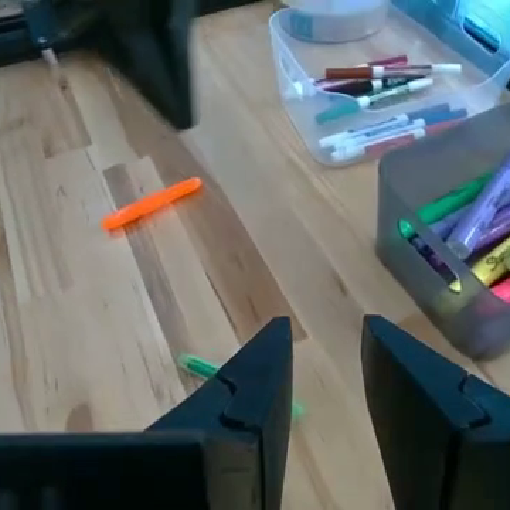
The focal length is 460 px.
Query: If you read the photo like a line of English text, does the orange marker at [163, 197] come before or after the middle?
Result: before
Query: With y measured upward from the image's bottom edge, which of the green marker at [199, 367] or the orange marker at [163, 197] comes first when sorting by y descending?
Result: the orange marker
